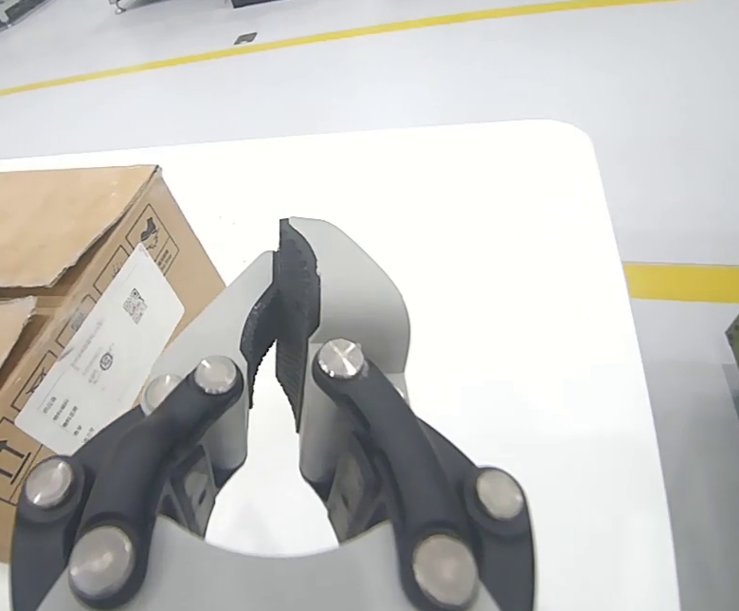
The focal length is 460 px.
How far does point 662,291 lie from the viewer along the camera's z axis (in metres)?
1.078

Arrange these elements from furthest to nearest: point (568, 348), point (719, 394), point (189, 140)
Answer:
point (189, 140) → point (719, 394) → point (568, 348)

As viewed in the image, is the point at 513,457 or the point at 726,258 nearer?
the point at 513,457

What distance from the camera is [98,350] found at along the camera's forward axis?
248 millimetres

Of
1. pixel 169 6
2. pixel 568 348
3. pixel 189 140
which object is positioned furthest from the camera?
pixel 169 6

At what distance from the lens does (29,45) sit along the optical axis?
2824 mm

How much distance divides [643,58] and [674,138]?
452 mm

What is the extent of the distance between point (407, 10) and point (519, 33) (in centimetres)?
58.0

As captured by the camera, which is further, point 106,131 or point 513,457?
point 106,131

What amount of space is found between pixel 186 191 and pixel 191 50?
2.216m

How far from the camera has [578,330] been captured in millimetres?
358

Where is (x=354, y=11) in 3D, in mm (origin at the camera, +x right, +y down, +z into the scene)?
(-73, -1463, 2151)

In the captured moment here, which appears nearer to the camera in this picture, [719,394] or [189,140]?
[719,394]

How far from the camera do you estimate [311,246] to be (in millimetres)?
111

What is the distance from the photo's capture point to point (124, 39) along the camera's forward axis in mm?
2486

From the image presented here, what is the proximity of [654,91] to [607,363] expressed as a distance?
1.521 meters

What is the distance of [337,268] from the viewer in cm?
10.7

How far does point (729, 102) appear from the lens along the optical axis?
140.2cm

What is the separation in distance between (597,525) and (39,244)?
0.370m

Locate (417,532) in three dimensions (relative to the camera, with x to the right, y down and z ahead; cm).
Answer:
(0.6, 3.1, 6.6)

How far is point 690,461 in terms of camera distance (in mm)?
875

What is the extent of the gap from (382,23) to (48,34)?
2784 millimetres

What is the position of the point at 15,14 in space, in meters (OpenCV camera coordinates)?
(-3.290, -2.704, 3.387)
